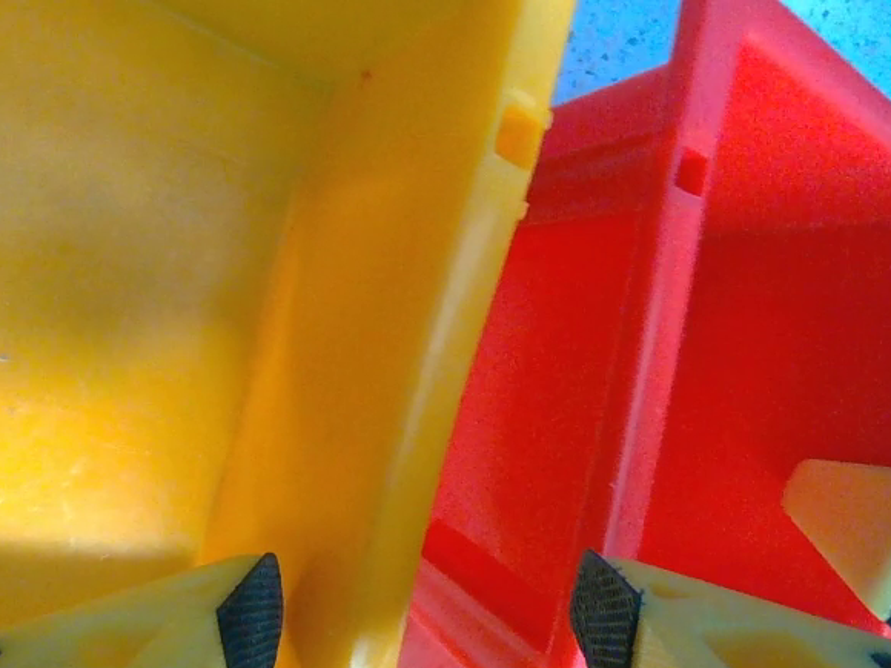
range to the yellow bin located at (115, 307) - 12.8 centimeters
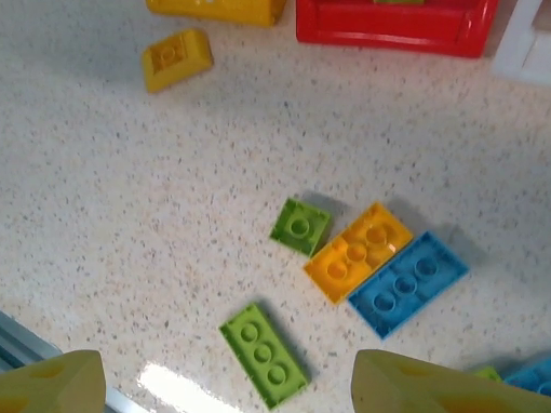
range to the small green brick located at (300, 226) - 28.2 centimeters
